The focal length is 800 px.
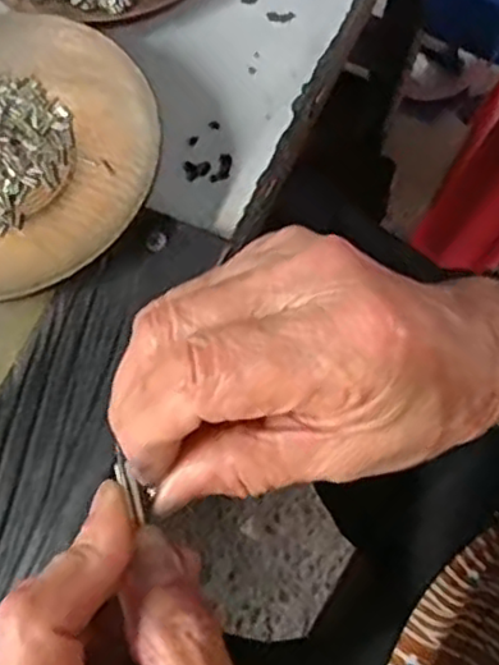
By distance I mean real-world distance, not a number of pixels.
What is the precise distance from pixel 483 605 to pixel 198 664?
0.580 ft

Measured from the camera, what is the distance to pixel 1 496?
0.860ft

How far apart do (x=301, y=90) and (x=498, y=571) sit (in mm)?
214

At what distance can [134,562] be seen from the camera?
206 mm

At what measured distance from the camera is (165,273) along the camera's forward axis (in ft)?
0.93

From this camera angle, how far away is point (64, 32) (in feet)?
0.99

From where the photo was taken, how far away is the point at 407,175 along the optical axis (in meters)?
1.08

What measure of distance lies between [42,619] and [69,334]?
0.12 m

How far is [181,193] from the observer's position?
305 mm

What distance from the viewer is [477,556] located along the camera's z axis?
0.36 meters

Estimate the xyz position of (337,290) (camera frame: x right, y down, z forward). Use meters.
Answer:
(0.021, -0.010, 0.188)

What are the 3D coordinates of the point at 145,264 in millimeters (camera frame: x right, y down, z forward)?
(-37, -25, 283)

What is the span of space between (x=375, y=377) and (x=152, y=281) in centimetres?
12.0

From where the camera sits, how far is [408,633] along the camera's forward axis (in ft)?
1.18

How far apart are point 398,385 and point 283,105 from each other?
16.3cm

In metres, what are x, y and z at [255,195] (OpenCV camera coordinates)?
(0.002, -0.053, 0.306)

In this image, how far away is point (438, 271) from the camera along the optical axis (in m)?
0.51
